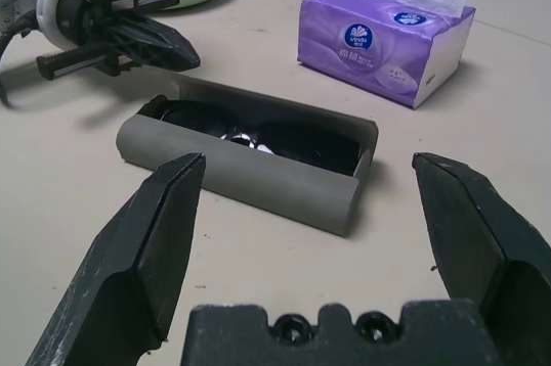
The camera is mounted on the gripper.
Q1. Give me the depth of the tissue box at pixel x=392, y=49. Roughly is fine. Tell me briefly.
A1. Roughly 31 cm.

Q2. teleop here, will the tissue box at pixel x=392, y=49 fit between the pads at 5 cm open? (Y/N)
A2. N

Q3. How long is the tissue box at pixel x=392, y=49, as best you can tell? Roughly is fine. Tell me briefly.
A3. around 14 cm

